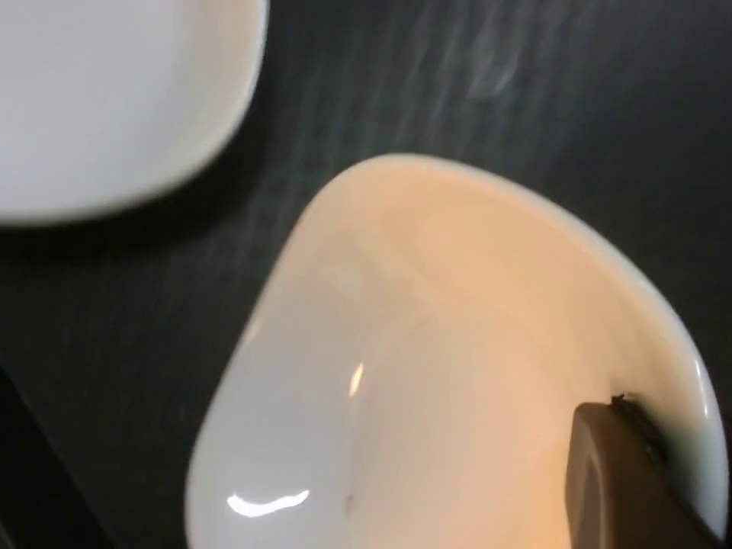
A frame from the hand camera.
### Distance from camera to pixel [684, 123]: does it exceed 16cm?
Yes

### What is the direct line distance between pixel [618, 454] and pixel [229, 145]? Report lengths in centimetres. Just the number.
18.1

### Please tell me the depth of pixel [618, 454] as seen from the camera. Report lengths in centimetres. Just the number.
9.7

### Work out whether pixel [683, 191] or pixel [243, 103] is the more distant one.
pixel [683, 191]

